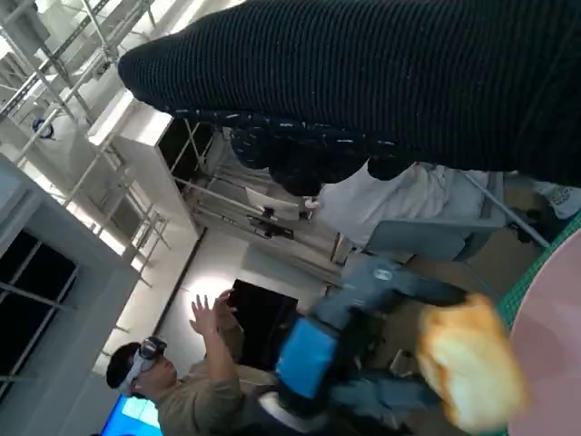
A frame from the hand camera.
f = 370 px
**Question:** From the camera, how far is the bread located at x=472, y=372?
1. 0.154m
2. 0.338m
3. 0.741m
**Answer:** 1

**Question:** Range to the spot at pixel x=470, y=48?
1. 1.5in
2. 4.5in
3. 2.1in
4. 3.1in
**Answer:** 4

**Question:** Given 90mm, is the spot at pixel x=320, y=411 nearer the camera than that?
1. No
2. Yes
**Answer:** 1

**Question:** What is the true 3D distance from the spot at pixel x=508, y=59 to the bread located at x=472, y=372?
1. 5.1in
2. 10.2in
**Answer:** 1

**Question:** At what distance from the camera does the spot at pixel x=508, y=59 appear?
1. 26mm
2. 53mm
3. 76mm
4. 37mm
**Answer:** 3

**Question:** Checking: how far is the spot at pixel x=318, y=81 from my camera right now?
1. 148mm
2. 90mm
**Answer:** 2

